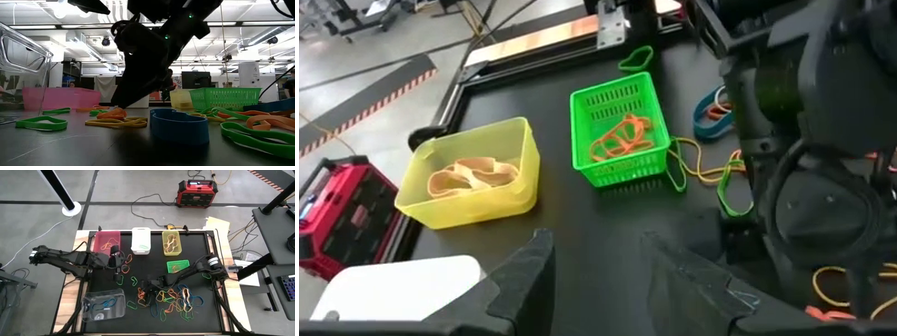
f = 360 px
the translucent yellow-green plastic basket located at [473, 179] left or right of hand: left
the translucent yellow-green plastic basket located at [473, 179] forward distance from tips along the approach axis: 38cm
